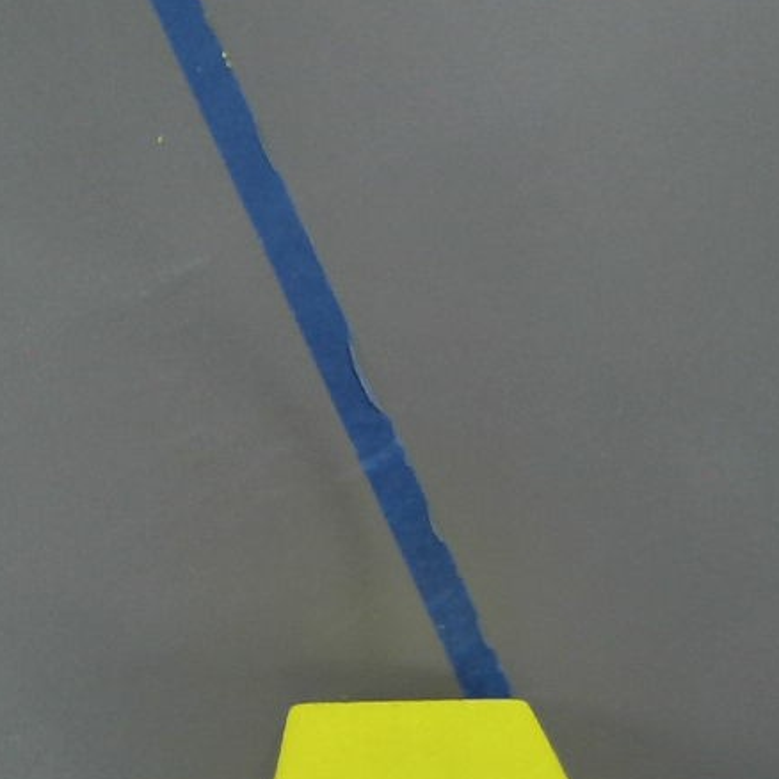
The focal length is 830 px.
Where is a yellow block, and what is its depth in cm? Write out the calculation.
Pixel: (388, 767)
Edge pixels: (278, 766), (561, 766)
Apparent span = 561 - 278 = 283 px
Real span ≈ 4.9 cm
Depth = focal length × real span / apparent span = 830 × 4.9 / 283 = 14.4 cm
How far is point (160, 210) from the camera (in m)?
0.18
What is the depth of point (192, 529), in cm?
18.7
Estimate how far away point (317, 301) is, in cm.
18.4
